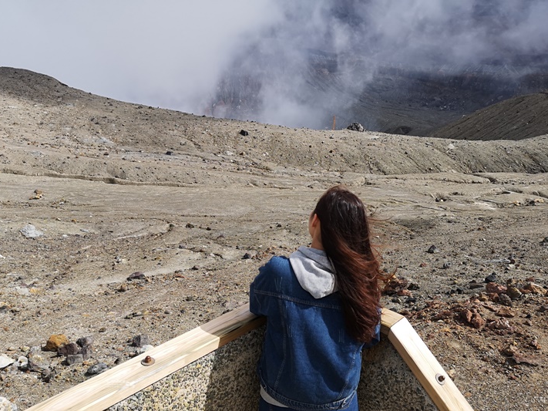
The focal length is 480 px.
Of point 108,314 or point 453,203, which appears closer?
point 108,314

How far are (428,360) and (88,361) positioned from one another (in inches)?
109

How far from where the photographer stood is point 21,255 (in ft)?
23.0

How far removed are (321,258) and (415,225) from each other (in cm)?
838

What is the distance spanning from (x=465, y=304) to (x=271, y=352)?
9.10 feet

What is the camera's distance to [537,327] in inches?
140

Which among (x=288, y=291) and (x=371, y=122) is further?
(x=371, y=122)

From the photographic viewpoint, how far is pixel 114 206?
417 inches

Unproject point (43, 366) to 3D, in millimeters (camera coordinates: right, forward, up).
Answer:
(-1707, 3581, -1194)

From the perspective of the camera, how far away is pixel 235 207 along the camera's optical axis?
444 inches

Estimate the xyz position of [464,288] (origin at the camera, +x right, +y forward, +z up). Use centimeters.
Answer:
(207, 515, -90)

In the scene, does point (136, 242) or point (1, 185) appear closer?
point (136, 242)

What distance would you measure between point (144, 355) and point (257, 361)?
586 mm

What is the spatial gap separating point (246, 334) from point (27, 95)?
20.7m

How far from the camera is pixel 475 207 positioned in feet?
40.2

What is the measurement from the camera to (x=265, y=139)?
60.1 feet

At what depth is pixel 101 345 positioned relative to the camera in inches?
160

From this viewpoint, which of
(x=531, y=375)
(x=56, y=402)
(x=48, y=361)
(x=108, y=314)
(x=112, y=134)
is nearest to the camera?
(x=56, y=402)

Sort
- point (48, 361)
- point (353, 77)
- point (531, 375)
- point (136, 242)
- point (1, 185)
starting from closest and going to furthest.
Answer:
1. point (531, 375)
2. point (48, 361)
3. point (136, 242)
4. point (1, 185)
5. point (353, 77)

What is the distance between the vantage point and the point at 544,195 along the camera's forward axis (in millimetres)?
13943

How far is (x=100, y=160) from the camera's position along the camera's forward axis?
44.5ft

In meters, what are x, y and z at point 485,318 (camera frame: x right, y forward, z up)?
(1.69, 3.76, -0.90)

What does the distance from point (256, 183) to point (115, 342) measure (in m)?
10.2
